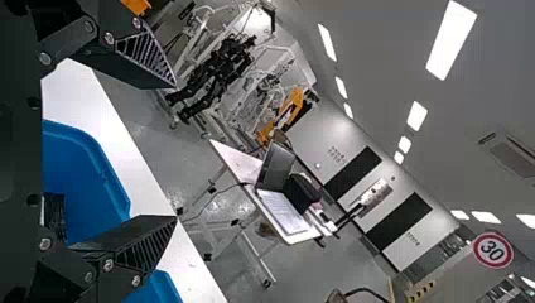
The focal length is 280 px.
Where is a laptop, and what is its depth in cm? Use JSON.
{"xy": [279, 159], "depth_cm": 131.6}
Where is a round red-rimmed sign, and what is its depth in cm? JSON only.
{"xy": [492, 249], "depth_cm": 377.0}
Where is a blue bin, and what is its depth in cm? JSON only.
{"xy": [81, 177], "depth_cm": 32.7}
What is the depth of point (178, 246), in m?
0.45
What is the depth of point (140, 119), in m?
2.64
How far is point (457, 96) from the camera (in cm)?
344.7
